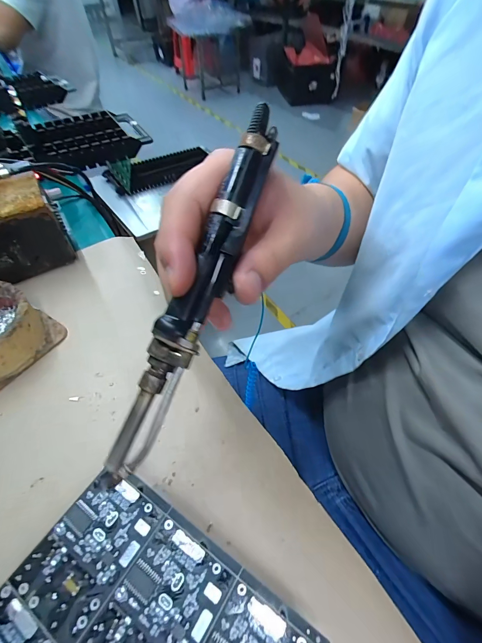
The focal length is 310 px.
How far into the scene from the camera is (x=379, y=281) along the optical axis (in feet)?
0.85

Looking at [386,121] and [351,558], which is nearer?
[351,558]

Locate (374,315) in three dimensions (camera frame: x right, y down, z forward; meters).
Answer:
(0.114, -0.005, 0.261)

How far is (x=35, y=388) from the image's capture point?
0.797 ft

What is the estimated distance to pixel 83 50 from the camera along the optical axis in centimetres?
108.2

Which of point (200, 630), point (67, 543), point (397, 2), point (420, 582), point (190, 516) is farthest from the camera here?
point (397, 2)

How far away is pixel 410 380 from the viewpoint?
237 mm

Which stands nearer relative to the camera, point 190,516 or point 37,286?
point 190,516

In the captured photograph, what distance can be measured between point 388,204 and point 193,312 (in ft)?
0.64

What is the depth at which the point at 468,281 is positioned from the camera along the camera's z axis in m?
0.20

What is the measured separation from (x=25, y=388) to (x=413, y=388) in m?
0.30

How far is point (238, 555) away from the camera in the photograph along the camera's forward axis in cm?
17.6

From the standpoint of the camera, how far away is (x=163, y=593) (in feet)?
0.48

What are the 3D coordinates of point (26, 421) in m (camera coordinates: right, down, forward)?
(-0.158, 0.074, 0.226)

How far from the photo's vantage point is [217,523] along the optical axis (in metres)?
0.19

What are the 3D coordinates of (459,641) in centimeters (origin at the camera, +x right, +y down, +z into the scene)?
(17.6, 25.8, 24.7)

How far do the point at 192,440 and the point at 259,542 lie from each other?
0.07 metres

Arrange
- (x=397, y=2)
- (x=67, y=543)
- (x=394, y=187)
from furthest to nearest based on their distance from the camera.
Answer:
(x=397, y=2), (x=394, y=187), (x=67, y=543)

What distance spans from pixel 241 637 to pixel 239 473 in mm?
77

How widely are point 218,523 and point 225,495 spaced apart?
0.62 inches

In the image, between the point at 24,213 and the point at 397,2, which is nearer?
the point at 24,213

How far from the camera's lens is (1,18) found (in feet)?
2.79

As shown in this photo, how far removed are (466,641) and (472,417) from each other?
199 mm
